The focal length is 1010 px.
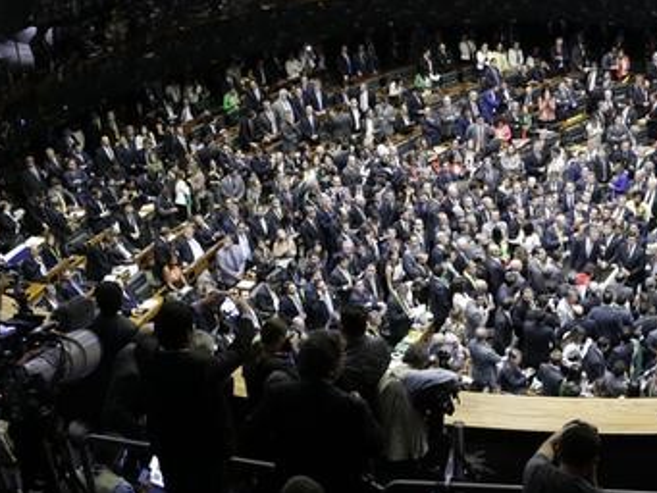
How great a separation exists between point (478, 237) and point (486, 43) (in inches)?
376

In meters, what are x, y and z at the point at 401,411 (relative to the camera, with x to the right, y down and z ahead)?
(0.36, 0.81, 5.00)

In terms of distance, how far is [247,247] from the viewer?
15.0 metres

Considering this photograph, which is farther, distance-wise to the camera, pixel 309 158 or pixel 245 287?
pixel 309 158

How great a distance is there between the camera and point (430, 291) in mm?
12894

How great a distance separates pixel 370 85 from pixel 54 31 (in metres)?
7.05

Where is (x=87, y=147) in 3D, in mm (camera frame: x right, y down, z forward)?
(-4236, -1773, 18348)

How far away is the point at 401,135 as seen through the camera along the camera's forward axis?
19.2m

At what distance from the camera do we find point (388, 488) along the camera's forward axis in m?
4.76

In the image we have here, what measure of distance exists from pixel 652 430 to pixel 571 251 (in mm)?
7949

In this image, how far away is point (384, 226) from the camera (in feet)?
50.1

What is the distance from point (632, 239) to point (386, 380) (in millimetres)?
9321

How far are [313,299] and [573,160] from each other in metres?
6.20

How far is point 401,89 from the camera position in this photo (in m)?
20.9

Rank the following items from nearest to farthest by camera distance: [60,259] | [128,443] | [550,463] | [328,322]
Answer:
[550,463] < [128,443] < [328,322] < [60,259]

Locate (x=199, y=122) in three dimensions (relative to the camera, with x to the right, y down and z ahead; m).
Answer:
(-2.45, -2.38, 19.54)

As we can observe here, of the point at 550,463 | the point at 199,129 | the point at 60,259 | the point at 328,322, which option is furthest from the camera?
the point at 199,129

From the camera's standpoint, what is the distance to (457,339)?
10810 mm

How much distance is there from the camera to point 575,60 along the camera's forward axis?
21.1 metres

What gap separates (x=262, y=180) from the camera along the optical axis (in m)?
17.2

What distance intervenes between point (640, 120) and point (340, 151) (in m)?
5.79

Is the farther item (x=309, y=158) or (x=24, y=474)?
(x=309, y=158)

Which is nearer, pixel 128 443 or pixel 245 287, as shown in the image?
pixel 128 443
